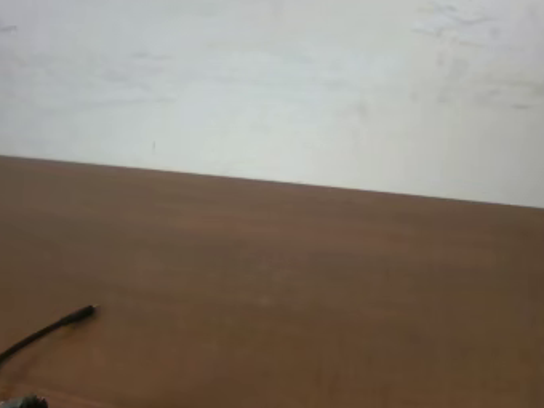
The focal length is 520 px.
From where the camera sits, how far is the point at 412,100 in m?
0.579

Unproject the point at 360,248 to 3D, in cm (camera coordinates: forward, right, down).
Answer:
(50.5, 8.8, 4.4)

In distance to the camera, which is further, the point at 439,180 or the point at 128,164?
the point at 128,164

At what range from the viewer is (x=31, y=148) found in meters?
0.754

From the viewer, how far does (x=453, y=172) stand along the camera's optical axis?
1.958 ft

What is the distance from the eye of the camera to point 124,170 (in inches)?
27.93

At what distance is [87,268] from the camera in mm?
486

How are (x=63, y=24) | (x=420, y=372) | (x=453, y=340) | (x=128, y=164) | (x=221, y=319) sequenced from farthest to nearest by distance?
(x=128, y=164) → (x=63, y=24) → (x=221, y=319) → (x=453, y=340) → (x=420, y=372)

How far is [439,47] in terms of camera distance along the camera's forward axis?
54.9 centimetres

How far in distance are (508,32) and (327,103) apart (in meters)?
0.203

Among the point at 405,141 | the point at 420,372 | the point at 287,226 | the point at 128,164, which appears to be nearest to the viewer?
the point at 420,372

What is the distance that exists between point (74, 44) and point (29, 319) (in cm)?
38.7

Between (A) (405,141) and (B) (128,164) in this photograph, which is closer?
(A) (405,141)

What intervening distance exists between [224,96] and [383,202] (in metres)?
0.229

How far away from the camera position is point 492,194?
1.949ft

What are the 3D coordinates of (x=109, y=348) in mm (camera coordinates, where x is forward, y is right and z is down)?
(382, -119, 106)

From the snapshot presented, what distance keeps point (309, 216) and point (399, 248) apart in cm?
11.2

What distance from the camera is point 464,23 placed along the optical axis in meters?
0.532

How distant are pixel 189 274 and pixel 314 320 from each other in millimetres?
129

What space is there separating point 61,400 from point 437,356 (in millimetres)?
257

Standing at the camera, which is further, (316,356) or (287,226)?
(287,226)

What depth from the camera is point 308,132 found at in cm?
62.8

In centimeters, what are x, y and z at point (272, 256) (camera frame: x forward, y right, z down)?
(49.7, 0.2, 5.1)
